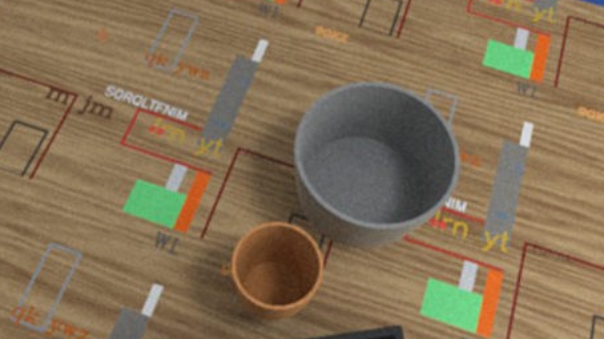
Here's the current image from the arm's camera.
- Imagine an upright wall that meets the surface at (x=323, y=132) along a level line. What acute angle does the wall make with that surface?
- 9 deg
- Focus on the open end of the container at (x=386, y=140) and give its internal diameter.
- 5.1 inches
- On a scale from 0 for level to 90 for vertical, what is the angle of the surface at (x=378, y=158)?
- 0 deg
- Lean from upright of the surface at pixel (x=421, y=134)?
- 7 deg
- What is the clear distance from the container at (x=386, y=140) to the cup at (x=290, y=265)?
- 1.0 inches
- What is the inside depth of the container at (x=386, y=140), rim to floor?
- 2.8 inches
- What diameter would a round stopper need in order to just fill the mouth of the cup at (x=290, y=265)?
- 2.5 inches
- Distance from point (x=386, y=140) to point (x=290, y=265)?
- 6.2 inches
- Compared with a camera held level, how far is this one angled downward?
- 62 deg
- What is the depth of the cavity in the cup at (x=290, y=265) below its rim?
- 2.6 inches
